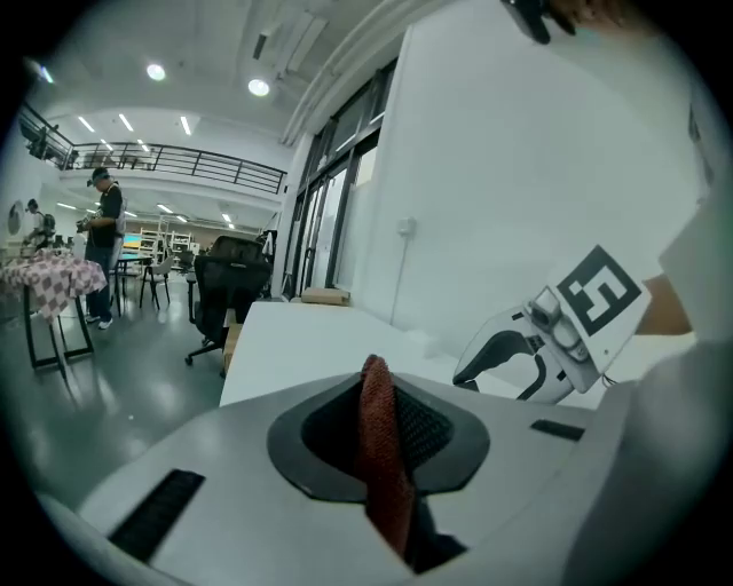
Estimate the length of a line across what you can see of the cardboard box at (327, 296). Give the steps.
Real size: about 29.3 cm
Opposite edges: (301, 295), (348, 297)
Size in pixels = sqrt((348 - 301)^2 + (297 - 295)^2) = 47 px
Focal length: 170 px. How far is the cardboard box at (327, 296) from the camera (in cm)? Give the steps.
Depth = focal length * real size / size in pixels = 170 * 29.3 / 47 = 106.0 cm
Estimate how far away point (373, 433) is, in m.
0.070
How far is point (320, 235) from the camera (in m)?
2.393
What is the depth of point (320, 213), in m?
2.459
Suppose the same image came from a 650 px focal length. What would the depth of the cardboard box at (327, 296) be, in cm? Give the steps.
Depth = focal length * real size / size in pixels = 650 * 29.3 / 47 = 405.2 cm
